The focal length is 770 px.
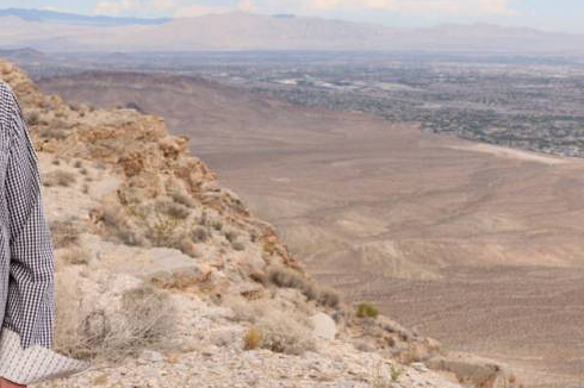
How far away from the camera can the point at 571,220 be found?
38.2 m

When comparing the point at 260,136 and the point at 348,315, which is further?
the point at 260,136

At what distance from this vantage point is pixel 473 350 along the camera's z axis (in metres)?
19.2

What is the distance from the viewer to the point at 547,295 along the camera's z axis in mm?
25405

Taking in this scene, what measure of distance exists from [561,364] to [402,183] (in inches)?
1131

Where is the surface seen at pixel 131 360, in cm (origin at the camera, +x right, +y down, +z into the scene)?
(-120, 124, 575)

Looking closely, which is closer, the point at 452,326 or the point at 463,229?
the point at 452,326

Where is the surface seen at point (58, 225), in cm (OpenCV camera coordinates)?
(-340, 46, 1110)

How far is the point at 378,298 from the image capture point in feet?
79.3

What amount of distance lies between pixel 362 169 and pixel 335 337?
41.6 m

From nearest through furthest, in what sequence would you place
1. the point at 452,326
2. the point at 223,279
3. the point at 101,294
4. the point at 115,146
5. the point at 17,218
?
the point at 17,218
the point at 101,294
the point at 223,279
the point at 115,146
the point at 452,326

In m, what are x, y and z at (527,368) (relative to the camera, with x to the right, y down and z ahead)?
(5.16, 3.84, 17.53)

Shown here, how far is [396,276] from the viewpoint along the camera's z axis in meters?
27.4

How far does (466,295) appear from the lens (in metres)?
24.9

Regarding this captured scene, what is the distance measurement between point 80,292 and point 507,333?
15877mm

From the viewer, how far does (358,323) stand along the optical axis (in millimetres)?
13116

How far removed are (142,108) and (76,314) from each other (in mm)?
73871

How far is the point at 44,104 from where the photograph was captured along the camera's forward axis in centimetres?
2211

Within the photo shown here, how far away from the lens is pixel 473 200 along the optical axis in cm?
4256

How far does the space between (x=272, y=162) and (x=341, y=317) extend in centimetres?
4062

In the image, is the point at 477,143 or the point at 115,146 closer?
the point at 115,146

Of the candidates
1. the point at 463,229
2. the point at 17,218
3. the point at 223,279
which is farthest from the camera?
the point at 463,229

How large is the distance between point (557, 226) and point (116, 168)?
25816 mm
